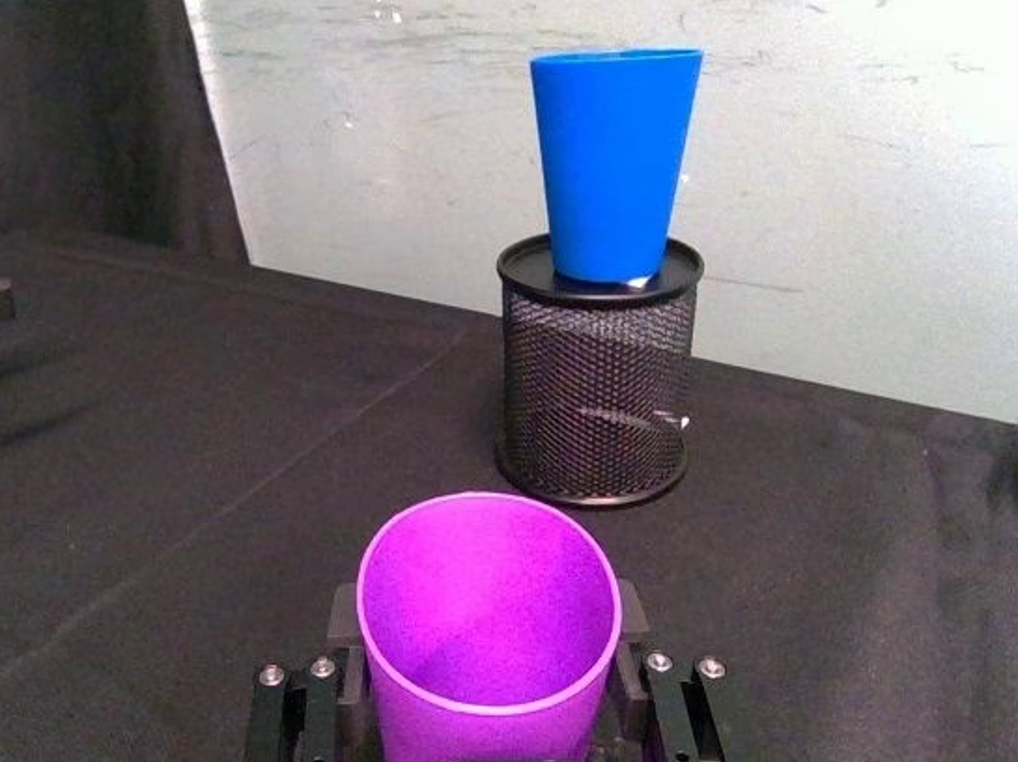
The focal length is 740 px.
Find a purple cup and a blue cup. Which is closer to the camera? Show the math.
Purple cup: at (488, 596), depth: about 17.1 cm
Blue cup: at (611, 107), depth: about 25.2 cm
Comparison: 17.1 < 25.2
Closer: purple cup
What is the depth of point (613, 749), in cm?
18.0
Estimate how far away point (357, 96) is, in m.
0.85
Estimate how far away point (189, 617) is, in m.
0.27
